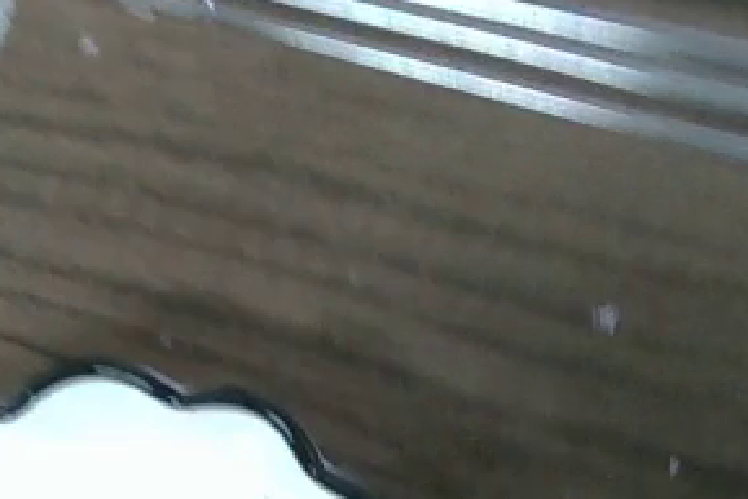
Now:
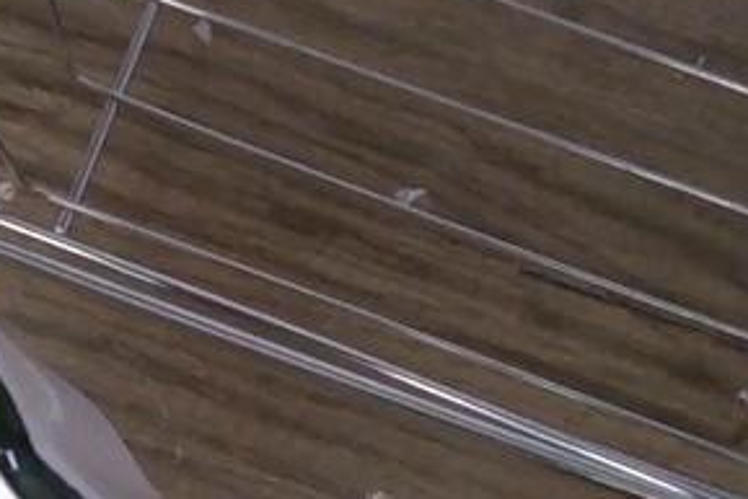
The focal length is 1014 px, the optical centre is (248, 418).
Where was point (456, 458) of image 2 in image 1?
[708, 260]
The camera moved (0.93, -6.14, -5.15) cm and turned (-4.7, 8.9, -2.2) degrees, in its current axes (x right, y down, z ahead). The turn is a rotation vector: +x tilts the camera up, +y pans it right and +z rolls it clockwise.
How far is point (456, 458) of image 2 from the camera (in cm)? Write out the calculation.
Match in image 1: (708, 260)
Lens distortion: small
Corrected for the turn = (708, 260) rotated by (4.7, -8.9, 2.2) degrees = (541, 199)
Disparity in y = 199 - 458 = -259 px
Pixels from centre = 199 - 418 = -219 px
Depth = (focal length · move down - pixels from centre · move ahead) / disparity = (1014 · (-6.14) - (-219) · (-5.15)) / (-259) = (-6225.96 - 1127.85) / (-259) = -7353.81 / (-259) = 28.4 cm
